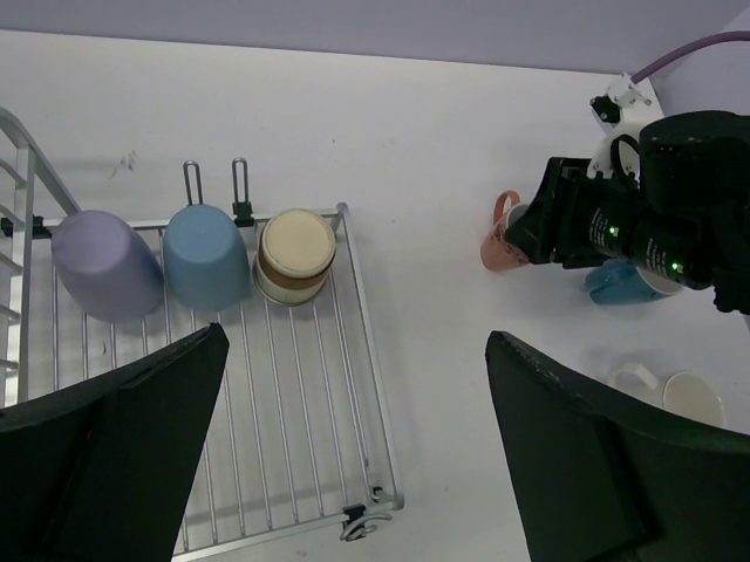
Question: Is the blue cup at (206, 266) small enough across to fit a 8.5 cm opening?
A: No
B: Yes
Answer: B: Yes

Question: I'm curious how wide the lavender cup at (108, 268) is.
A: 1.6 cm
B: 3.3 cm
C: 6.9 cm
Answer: C: 6.9 cm

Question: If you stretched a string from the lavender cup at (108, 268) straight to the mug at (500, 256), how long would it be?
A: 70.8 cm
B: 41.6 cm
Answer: B: 41.6 cm

